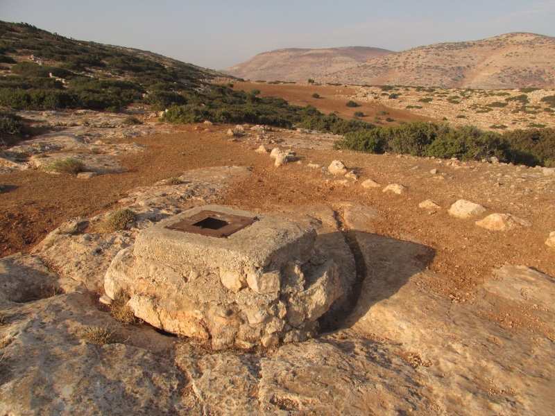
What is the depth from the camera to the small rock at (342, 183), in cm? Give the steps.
Edge pixels: (334, 180), (349, 185)
Actual span across the view ≈ 35.7 cm
Apparent span = √((349 - 334)² + (185 - 180)²) = 16 px
Focal length ≈ 350 px
Depth = focal length · actual span / apparent span = 350 · 35.7 / 16 = 780.9 cm
